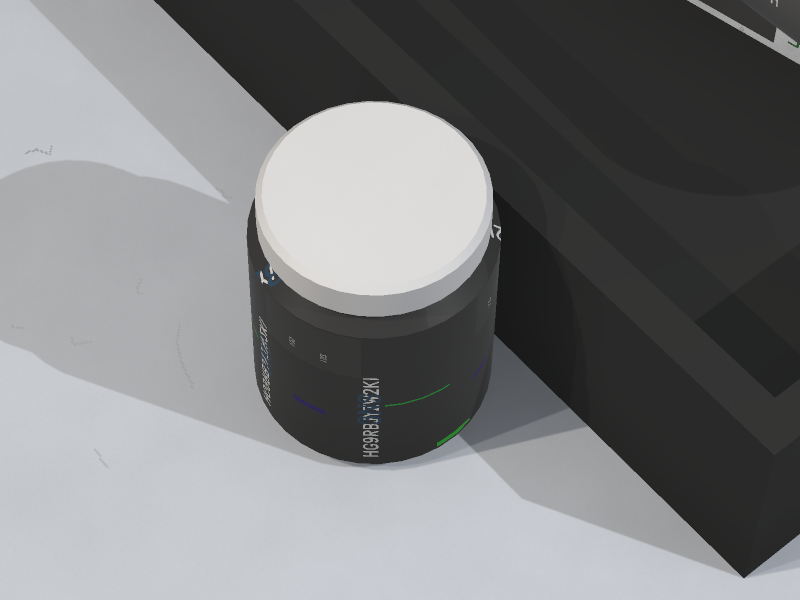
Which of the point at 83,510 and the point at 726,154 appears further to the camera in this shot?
the point at 726,154

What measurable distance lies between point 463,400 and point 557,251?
0.061 meters

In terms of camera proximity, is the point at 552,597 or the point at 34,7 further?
the point at 34,7

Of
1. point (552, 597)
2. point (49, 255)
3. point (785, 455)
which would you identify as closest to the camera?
point (785, 455)

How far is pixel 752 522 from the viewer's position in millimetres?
819

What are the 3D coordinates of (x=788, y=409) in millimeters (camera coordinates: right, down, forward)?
(111, 31, 792)

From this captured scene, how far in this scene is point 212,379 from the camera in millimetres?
883

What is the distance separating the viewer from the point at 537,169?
3.039 feet

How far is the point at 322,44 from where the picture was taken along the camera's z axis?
2.867ft

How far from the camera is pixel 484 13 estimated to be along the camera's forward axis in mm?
963

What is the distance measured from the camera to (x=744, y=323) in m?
0.894

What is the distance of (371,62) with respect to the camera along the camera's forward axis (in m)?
0.859

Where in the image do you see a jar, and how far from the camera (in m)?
(373, 281), 0.786 m

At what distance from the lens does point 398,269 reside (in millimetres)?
788

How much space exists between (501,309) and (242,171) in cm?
10.9

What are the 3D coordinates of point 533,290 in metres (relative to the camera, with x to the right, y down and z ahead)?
(0.041, -0.003, 0.851)

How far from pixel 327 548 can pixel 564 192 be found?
0.153 m

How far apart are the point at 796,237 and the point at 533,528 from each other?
0.140 m
